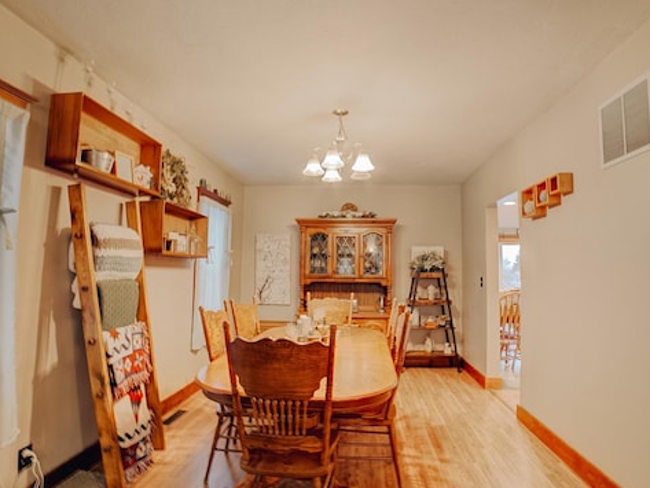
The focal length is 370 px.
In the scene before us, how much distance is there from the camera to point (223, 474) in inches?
88.1

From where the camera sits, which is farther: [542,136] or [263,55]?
[542,136]

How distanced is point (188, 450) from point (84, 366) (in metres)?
0.90

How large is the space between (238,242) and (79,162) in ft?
10.6

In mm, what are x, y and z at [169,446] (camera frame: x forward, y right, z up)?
(2622, -1089, -1424)

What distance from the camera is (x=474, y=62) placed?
2112 mm

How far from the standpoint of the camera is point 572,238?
2.35 metres

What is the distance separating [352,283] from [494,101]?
10.1 ft

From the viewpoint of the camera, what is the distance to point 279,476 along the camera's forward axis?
1503mm

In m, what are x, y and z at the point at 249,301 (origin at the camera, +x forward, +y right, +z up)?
(5.32, -1.08, -0.83)

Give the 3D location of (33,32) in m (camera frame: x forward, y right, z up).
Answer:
(1.97, -1.50, 1.10)

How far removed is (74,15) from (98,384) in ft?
6.29

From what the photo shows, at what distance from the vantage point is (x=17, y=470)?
187 centimetres

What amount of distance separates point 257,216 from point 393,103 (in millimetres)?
3153

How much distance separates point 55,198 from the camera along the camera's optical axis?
212 centimetres

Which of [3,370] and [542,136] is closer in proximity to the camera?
[3,370]

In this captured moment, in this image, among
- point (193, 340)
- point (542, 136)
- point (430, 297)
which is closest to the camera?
point (542, 136)

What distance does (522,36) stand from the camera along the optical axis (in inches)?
73.7

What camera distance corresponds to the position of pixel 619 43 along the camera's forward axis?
6.27 ft

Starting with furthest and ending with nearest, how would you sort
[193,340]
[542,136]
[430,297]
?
1. [430,297]
2. [193,340]
3. [542,136]

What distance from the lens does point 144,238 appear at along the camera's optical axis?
9.57 ft

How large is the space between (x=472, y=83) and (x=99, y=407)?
2955 mm

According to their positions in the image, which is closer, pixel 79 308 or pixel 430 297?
pixel 79 308
